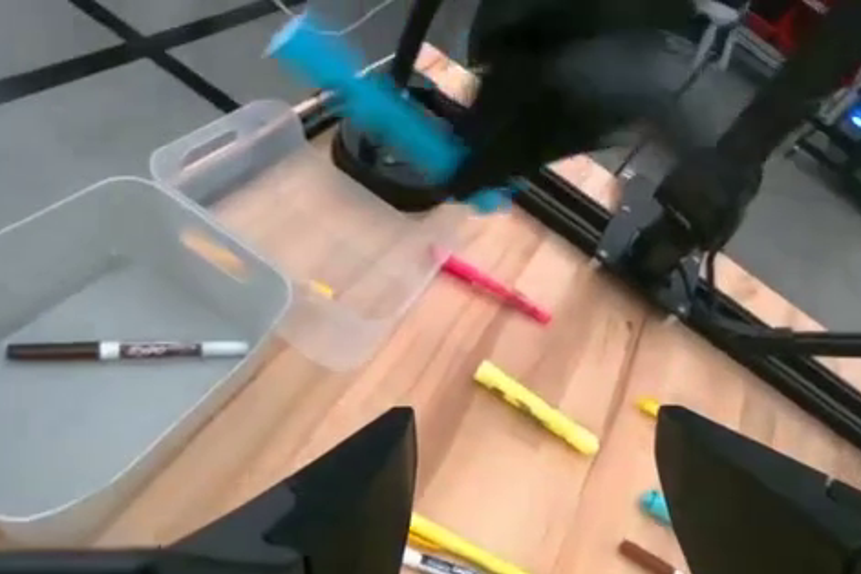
Straight-line range from the fingertips to the dark-and-white marker at (127, 348): 36.7 centimetres.
